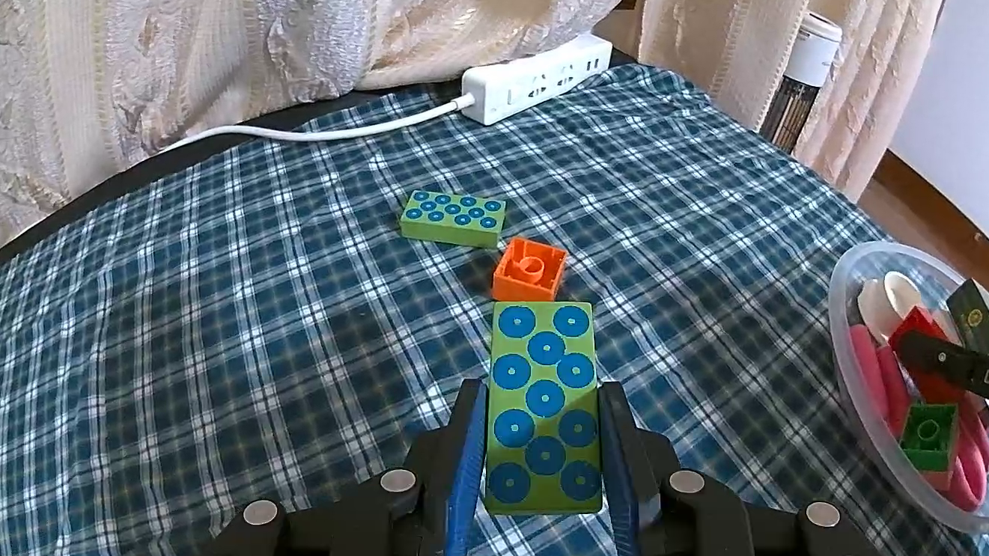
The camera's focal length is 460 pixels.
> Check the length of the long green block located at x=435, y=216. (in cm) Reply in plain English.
Probably 6.2 centimetres.
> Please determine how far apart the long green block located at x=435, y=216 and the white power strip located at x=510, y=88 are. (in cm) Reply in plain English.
Straight line: 16.2 centimetres.
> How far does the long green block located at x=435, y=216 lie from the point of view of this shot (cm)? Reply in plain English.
Roughly 27.0 centimetres from the viewpoint.
